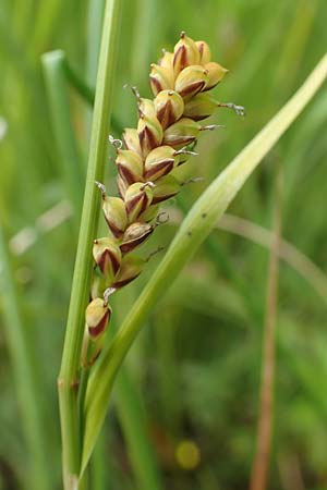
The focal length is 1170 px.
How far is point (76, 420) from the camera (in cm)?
11.5
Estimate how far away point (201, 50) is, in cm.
10.6
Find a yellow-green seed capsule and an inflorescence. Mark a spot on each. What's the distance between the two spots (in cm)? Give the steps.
Yellow-green seed capsule: at (184, 53), depth ≈ 10.3 cm
Inflorescence: at (150, 170), depth ≈ 10.3 cm
Gap across the image ≈ 1.1 cm
Depth gap = 10.3 - 10.3 = 0.0 cm
Straight-line distance = √(gap across the image² + depth gap²) = √(1.1² + 0.0²) = 1.1 cm
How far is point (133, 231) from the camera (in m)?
0.10
